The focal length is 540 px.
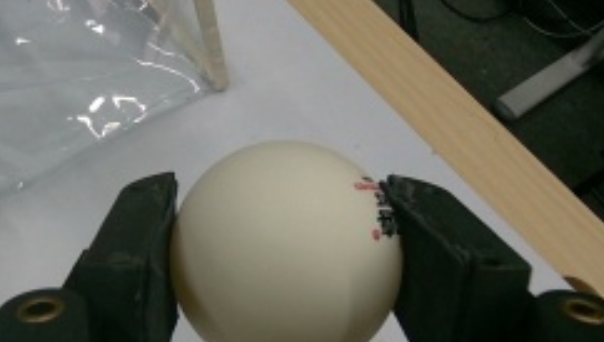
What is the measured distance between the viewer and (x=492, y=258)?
74 millimetres

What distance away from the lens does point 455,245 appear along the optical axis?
0.251 ft

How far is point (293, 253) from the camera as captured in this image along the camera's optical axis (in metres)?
0.081

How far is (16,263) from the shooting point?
271mm

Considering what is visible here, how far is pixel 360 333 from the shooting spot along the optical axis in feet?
0.278

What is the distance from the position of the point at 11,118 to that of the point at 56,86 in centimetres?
3.7

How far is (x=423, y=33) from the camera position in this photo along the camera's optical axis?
152.2 centimetres

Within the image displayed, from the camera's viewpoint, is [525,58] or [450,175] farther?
[525,58]

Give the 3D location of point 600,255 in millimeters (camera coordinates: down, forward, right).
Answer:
(64, 430, 220)

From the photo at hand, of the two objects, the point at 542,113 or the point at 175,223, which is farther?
the point at 542,113

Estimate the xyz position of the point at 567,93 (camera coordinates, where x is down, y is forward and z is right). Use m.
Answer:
(-0.206, 1.556, 0.706)

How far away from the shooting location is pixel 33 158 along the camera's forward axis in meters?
0.305

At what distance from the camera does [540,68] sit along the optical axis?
5.207ft

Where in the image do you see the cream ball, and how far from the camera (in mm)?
(283, 255), 81 mm

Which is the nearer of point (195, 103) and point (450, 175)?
point (195, 103)

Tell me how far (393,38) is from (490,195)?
0.529 ft

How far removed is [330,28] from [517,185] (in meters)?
0.197
